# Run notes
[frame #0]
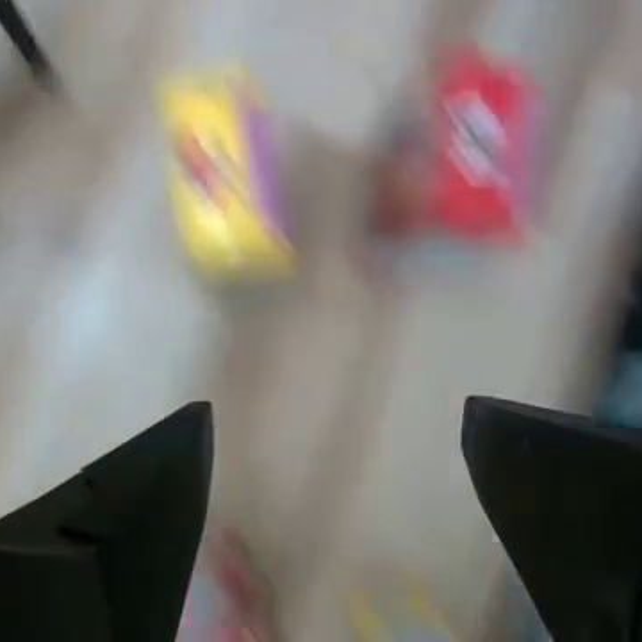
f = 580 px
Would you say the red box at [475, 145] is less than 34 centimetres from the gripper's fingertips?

Yes

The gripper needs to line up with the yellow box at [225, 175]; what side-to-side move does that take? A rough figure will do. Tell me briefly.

Close to 3 centimetres left.

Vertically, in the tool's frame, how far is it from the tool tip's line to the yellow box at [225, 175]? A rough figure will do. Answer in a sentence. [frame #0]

I'd say 3 centimetres up.

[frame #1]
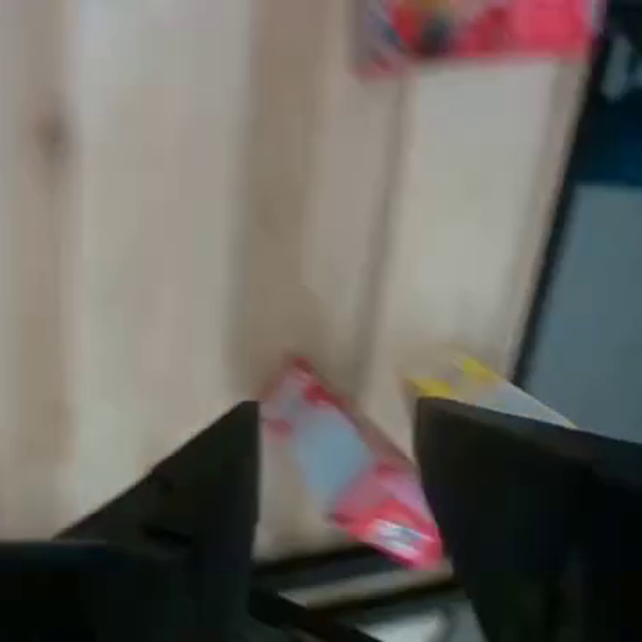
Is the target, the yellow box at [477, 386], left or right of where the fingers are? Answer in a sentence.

Pretty sure it's right.

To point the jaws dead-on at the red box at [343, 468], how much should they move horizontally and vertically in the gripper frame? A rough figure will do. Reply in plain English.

Needs 2 centimetres right and 11 centimetres down to point at the red box at [343, 468].

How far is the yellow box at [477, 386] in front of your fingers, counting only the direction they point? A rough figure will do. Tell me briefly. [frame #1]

Roughly 27 centimetres.

